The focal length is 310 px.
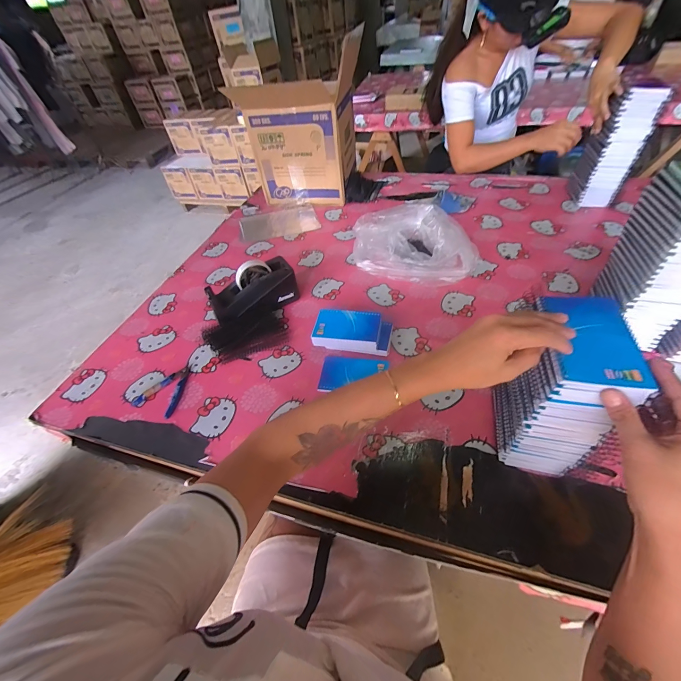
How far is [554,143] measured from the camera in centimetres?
94.8

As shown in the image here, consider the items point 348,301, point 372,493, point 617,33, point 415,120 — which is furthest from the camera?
point 415,120

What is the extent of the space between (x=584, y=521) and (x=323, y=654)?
0.39m

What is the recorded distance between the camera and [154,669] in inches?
7.18

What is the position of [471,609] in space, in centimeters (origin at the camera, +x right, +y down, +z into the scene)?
(44.3, 91.0, 105.7)

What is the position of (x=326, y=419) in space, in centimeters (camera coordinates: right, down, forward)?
(-1.6, 9.0, 35.7)

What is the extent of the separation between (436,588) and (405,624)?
779 millimetres

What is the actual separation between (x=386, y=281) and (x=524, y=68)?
94.7 centimetres

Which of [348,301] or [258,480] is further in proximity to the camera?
[348,301]

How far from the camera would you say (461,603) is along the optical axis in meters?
1.07

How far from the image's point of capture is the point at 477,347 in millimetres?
336

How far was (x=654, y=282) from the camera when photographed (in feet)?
1.68

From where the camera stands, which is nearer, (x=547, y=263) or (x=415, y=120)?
(x=547, y=263)

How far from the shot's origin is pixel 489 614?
3.384 ft

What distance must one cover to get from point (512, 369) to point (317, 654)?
0.32 m

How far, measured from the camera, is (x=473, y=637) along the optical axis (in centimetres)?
101.9

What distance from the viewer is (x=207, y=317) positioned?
792 mm

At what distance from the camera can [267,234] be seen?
3.765 ft

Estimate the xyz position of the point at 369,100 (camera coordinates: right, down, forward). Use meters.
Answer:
(0.202, -1.695, 2.212)

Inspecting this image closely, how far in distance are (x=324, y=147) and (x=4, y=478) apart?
2169 mm

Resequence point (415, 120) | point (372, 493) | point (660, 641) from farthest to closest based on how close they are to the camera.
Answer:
point (415, 120), point (372, 493), point (660, 641)

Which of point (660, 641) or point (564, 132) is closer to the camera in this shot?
point (660, 641)

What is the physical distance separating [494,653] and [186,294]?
143.7 cm
